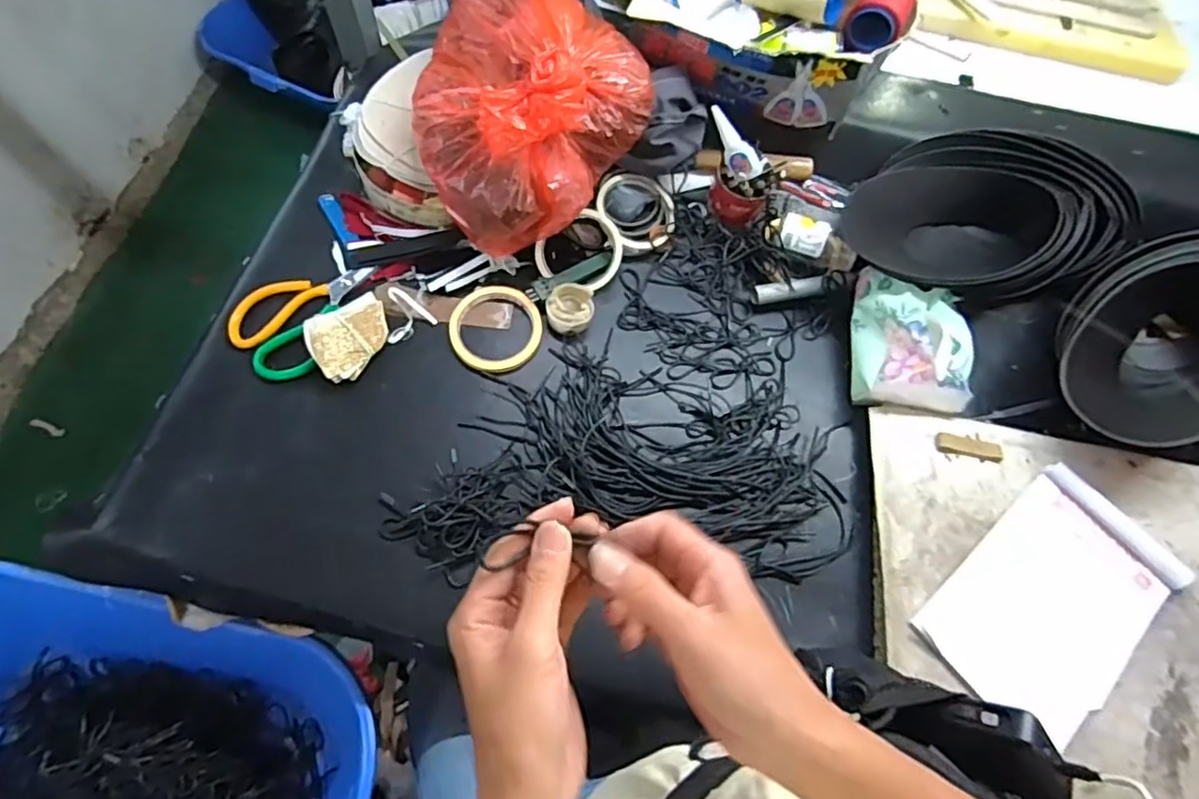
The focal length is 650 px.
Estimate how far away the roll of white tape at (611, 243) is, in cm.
69.3
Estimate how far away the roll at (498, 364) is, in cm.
67.8
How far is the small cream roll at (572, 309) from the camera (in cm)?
67.6
